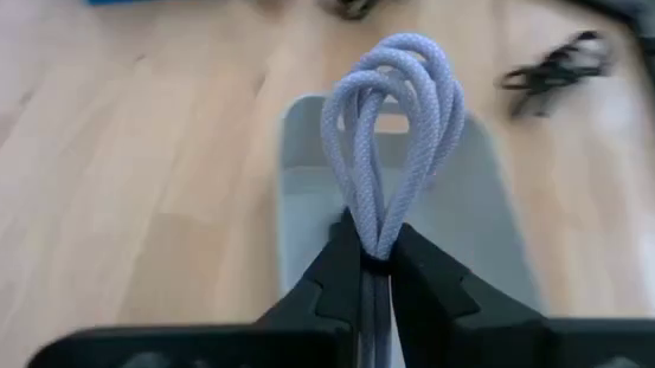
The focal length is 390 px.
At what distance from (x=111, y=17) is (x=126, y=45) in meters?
0.029

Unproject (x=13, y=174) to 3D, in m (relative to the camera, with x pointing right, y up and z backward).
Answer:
(-0.186, 0.006, -0.232)

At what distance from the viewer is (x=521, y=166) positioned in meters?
0.356

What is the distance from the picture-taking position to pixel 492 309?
0.062 meters

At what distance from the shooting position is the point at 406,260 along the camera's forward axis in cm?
8.5

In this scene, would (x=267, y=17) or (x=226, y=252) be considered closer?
(x=226, y=252)

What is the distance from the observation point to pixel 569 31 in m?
0.479

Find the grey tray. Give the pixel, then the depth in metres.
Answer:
(489,210), 0.248 metres

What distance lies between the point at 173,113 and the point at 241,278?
129 mm

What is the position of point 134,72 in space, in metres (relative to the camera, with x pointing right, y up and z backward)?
(-0.140, 0.081, -0.282)

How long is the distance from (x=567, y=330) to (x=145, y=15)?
13.74 inches

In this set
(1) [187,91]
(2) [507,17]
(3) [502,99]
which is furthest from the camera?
(2) [507,17]

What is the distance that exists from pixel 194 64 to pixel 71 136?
0.101 meters

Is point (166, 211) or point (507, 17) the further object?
point (507, 17)

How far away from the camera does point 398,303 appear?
93 millimetres

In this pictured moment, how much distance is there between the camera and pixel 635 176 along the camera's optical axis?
0.399 m

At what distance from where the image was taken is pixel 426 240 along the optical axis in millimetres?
95

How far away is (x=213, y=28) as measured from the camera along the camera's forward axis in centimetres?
31.9
